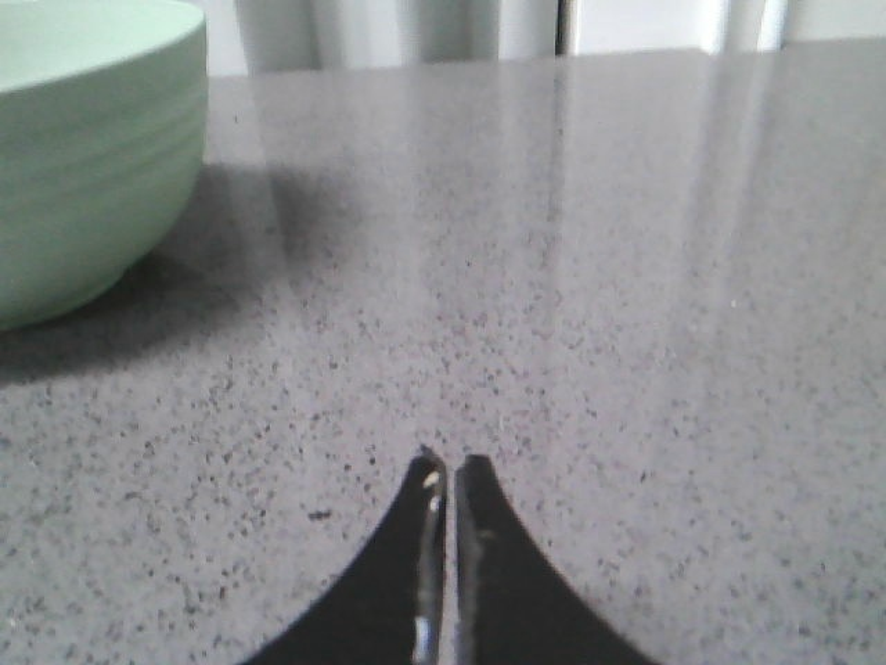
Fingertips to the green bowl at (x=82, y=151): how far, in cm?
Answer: 16.9
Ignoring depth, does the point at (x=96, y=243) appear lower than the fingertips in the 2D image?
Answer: no
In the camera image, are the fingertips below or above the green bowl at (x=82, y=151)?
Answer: below
